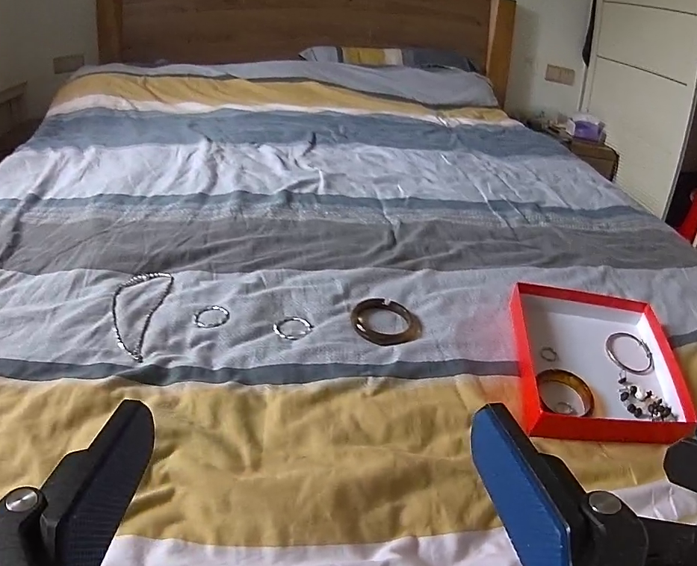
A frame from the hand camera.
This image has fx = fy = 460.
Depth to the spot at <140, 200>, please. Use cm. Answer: Depth: 75.4 centimetres.
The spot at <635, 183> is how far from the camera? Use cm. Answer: It's 174.0 centimetres away.
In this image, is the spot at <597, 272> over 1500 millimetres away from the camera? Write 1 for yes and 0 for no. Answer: 0
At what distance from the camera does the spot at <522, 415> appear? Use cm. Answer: The depth is 42.7 centimetres.
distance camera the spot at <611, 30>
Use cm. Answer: It's 171.9 centimetres away.
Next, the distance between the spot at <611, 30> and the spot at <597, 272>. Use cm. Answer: Looks like 183.0 centimetres.
